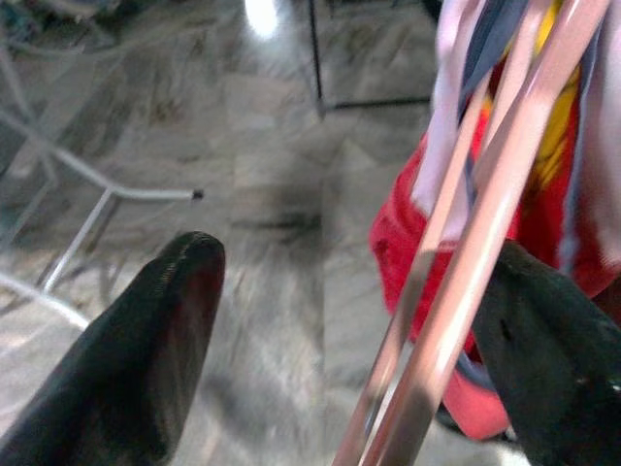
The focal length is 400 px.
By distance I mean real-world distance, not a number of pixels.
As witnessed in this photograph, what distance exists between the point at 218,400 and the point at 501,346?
843mm

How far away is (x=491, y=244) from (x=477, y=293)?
0.01 meters

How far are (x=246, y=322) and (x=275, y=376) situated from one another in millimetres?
143

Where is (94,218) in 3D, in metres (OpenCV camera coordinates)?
(-0.559, -0.032, 0.995)

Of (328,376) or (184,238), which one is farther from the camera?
(328,376)

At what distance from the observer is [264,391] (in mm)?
818

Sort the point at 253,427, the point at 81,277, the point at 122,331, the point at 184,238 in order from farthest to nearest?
the point at 81,277 → the point at 253,427 → the point at 184,238 → the point at 122,331

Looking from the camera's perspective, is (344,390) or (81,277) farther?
(81,277)

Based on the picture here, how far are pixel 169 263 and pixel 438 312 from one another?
5.2 centimetres

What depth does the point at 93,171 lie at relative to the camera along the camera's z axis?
1028 mm

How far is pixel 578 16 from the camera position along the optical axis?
0.297ft

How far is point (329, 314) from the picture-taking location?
0.90 m

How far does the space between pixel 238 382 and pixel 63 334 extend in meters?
0.48

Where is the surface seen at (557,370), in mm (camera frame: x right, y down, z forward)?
(40, 23, 64)

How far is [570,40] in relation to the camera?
91mm

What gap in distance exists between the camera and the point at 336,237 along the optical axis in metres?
1.01

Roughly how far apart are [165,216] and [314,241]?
46.4cm

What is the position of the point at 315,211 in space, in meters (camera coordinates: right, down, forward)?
(0.003, -0.055, 1.075)

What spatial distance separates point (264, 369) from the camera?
84.4cm

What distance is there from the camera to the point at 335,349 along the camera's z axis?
849 mm

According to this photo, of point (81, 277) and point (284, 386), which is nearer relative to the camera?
point (284, 386)

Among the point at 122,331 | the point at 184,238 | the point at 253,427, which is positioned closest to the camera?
the point at 122,331

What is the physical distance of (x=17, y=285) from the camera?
2.725 ft
